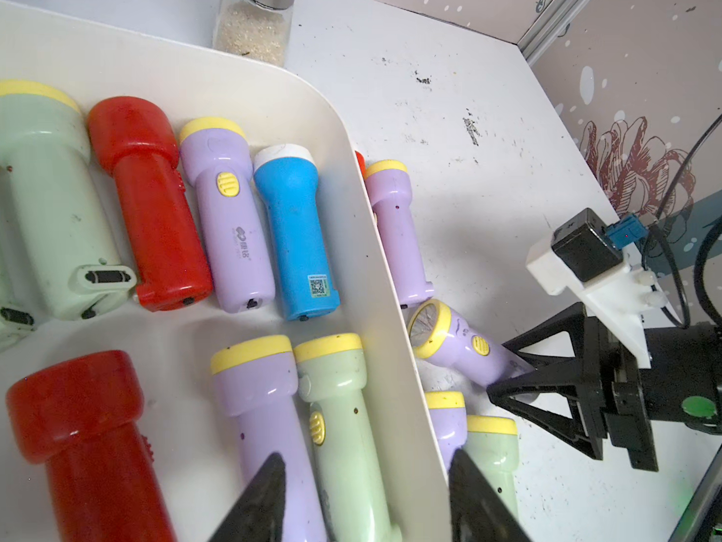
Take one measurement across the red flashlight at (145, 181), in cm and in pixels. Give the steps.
True span ≈ 12.5 cm
Edge pixels: (120, 97), (182, 306)
Span in pixels = √((182 - 120)² + (306 - 97)²) = 218 px
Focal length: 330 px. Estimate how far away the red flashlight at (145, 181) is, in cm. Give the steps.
Depth = focal length · true span / span in pixels = 330 · 12.5 / 218 = 18.9 cm
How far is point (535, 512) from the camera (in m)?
0.273
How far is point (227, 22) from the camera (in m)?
0.262
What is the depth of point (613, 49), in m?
0.606
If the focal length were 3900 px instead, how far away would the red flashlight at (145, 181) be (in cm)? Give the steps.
Depth = focal length · true span / span in pixels = 3900 · 12.5 / 218 = 223.6 cm
